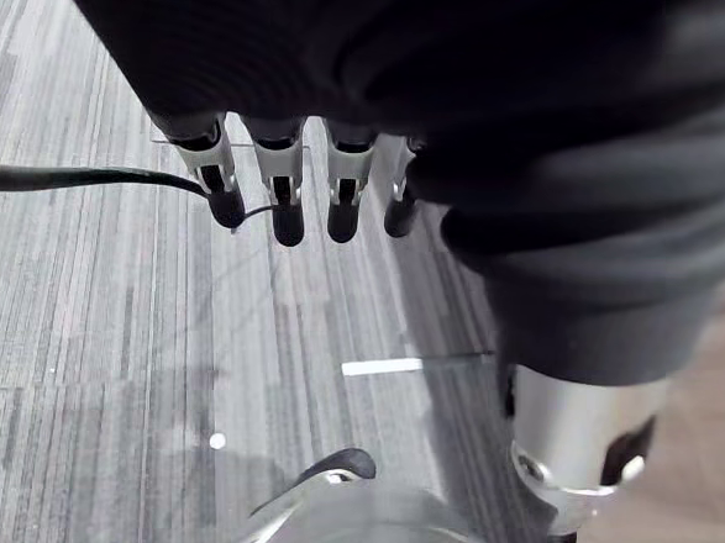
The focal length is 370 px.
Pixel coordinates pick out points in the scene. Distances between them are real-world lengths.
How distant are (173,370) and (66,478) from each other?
0.562ft

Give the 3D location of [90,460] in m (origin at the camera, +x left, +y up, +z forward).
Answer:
(0.351, -0.245, 0.473)

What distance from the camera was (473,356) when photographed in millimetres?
627

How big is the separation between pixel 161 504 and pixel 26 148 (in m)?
0.649

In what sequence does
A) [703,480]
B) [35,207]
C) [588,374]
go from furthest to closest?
[35,207], [703,480], [588,374]

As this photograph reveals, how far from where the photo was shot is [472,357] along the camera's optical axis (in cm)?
62.5

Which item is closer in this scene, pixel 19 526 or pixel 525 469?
pixel 525 469

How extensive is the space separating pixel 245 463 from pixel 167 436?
0.112 m

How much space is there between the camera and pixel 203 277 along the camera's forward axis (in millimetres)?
614

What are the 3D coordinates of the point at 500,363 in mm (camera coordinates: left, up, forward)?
(-28, -19, 76)

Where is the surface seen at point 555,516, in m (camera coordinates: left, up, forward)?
(-0.040, -0.052, 0.078)

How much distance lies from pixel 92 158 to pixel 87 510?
566 millimetres

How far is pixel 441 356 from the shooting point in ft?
2.027

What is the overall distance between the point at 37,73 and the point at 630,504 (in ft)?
3.892

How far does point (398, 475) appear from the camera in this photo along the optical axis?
523mm

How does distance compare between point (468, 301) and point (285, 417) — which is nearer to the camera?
point (285, 417)

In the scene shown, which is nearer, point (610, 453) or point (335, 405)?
point (610, 453)

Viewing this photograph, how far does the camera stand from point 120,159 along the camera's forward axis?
688 millimetres

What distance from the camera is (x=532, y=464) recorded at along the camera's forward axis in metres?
0.076

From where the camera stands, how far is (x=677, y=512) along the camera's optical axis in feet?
1.108

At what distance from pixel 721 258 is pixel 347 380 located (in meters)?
0.557

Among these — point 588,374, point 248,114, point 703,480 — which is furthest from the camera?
point 703,480

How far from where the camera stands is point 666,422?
0.348 m
